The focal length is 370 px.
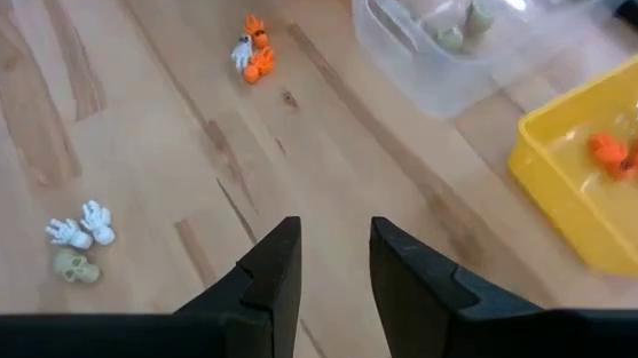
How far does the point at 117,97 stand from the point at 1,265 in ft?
0.510

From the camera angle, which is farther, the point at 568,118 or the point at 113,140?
the point at 113,140

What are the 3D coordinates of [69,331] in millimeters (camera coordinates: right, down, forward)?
(-23, 14, 33)

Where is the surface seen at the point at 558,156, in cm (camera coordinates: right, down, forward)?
(17.4, -1.7, 27.5)

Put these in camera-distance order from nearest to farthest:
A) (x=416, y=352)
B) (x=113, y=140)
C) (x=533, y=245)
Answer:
(x=416, y=352) → (x=533, y=245) → (x=113, y=140)

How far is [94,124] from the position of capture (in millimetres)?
306

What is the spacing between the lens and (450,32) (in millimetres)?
297

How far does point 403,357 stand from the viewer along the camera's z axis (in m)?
0.081

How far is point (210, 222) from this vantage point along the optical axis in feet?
0.889

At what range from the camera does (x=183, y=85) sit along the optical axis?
31.7 cm

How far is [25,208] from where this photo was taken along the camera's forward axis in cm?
27.9

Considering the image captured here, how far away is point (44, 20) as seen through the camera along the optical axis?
0.352 m

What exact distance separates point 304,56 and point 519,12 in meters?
0.194

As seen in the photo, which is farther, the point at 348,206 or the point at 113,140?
the point at 113,140

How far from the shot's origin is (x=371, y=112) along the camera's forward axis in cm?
30.0

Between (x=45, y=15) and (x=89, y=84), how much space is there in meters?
0.108

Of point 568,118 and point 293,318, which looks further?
point 568,118

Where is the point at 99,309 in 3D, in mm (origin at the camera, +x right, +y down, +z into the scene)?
(-152, 90, 250)

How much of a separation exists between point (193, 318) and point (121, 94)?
33.4 centimetres

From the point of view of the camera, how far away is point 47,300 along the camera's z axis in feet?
0.831

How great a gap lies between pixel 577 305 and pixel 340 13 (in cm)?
29.1

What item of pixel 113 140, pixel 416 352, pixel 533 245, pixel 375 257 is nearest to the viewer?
pixel 416 352

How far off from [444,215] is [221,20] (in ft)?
0.858
